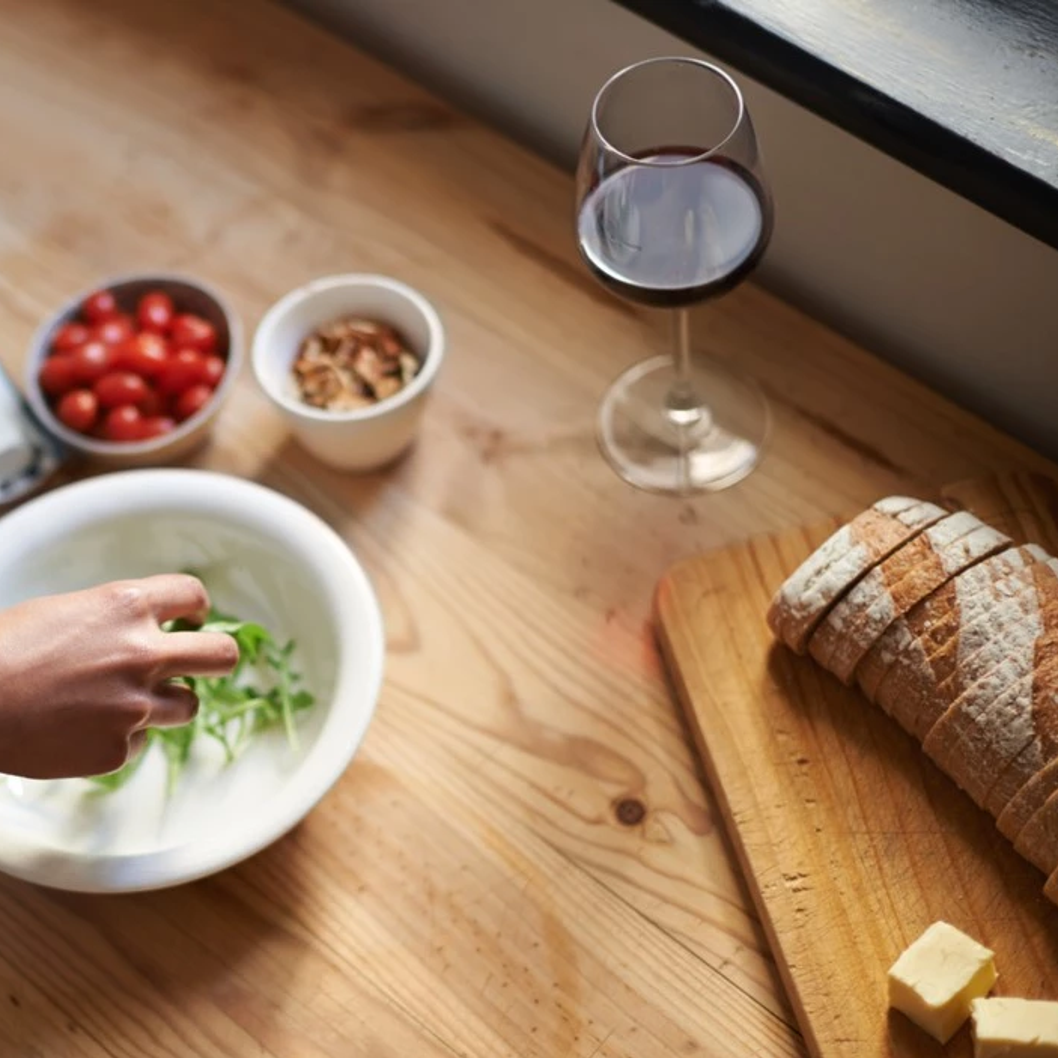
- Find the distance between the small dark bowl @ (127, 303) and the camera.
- About 54.9 inches
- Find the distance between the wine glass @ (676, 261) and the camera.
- About 45.7 inches
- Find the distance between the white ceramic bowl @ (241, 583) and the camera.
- About 51.4 inches
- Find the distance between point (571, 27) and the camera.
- About 53.7 inches
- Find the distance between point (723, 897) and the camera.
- About 47.3 inches
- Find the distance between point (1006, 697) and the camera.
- About 44.9 inches
